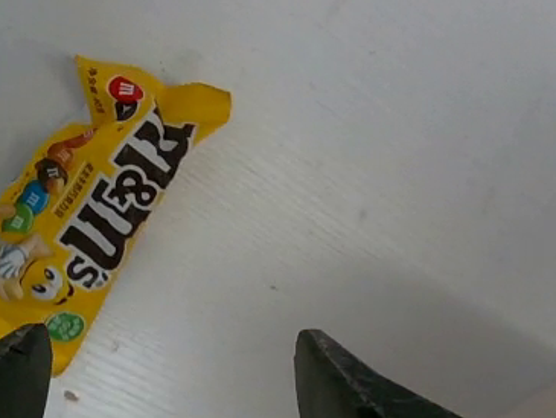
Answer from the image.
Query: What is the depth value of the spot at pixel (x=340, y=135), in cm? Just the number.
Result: 26.8
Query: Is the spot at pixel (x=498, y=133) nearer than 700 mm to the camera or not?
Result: Yes
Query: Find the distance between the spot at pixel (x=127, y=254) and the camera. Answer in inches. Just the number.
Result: 8.8
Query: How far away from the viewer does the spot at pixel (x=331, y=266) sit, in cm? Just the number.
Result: 27.6
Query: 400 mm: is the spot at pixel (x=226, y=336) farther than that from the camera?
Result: No
